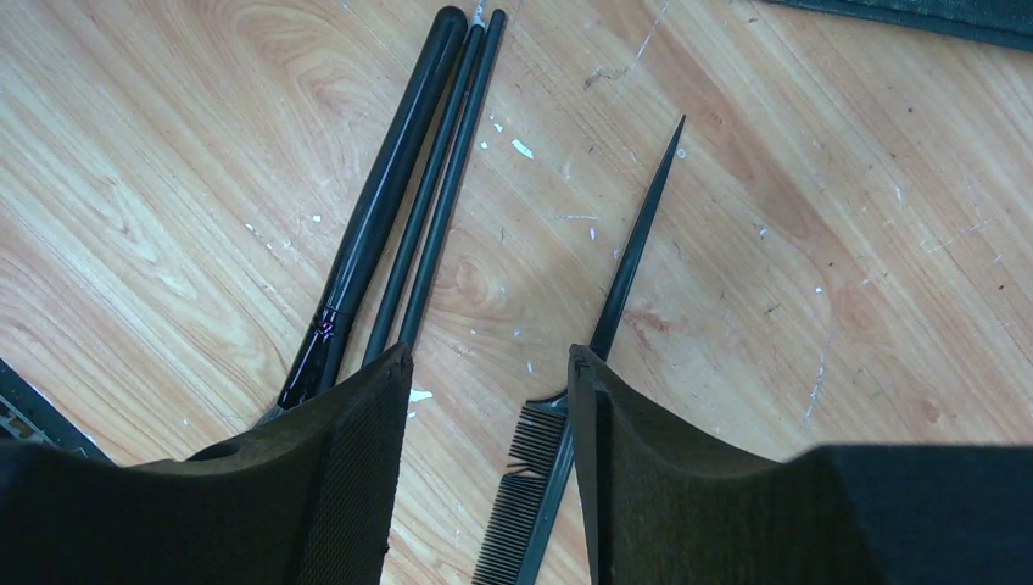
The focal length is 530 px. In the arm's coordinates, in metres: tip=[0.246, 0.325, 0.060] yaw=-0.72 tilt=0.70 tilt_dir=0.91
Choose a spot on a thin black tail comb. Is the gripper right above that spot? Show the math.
Thin black tail comb: at (627, 261)
Where the gripper would land: (502, 321)
Offset right in the picture: about 0.045 m
Offset up in the picture: about 0.023 m
Picture right, in the arm's axes = (cos(yaw), sin(yaw)) = (cos(-0.72), sin(-0.72)) = (0.752, -0.659)
Picture up, in the arm's axes = (-sin(yaw), cos(yaw)) = (0.659, 0.752)
Move = offset right * picture right + offset up * picture up = 0.045 * (0.752, -0.659) + 0.023 * (0.659, 0.752) = (0.049, -0.012) m
Goal = tip + move = (0.246, 0.325) + (0.049, -0.012) = (0.295, 0.313) m
Distance to move = sqrt(0.049^2 + (-0.012)^2) = 0.050 m
Lined up (within 0.02 m)? 0.050 >= 0.02, so no
